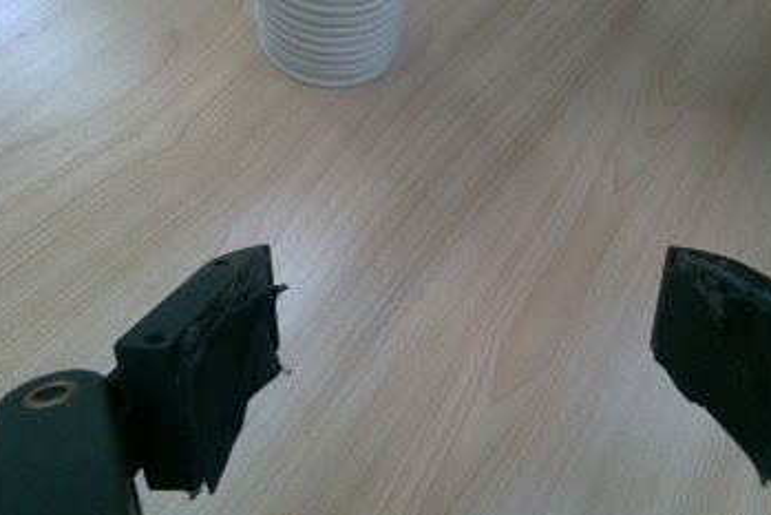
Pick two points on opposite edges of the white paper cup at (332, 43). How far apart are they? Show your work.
True size ≈ 6.4 cm
Edge pixels: (261, 43), (396, 43)
Size in the image = 396 − 261 = 135 px
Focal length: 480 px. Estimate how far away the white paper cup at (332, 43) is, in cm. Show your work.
Depth = focal length × true size / size in the image = 480 × 6.4 / 135 = 22.8 cm
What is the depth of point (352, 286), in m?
0.200
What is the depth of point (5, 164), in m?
0.194
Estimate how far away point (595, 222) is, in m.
0.234
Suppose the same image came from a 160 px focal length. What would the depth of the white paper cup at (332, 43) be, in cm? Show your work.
Depth = focal length × true size / size in the image = 160 × 6.4 / 135 = 7.6 cm
